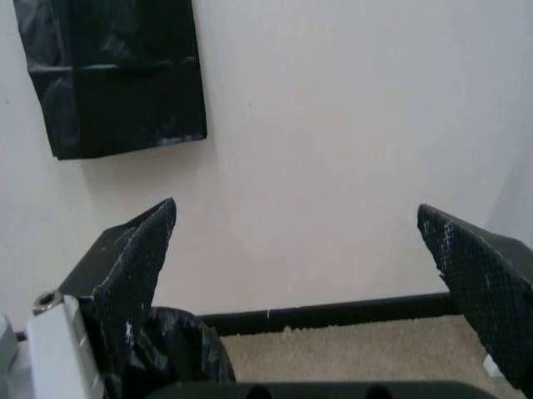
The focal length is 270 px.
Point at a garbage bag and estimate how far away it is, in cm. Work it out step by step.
Position in the image: (113, 66)
Opposite edges: (33, 81), (198, 60)
Apparent size = sqrt((198 - 33)^2 + (81 - 60)^2) = 166 px
True size ≈ 29.9 cm
Distance = focal length * true size / apparent size = 270 * 29.9 / 166 = 48.6 cm
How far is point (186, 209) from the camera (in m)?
0.624
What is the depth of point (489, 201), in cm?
60.6
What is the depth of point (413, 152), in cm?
57.3
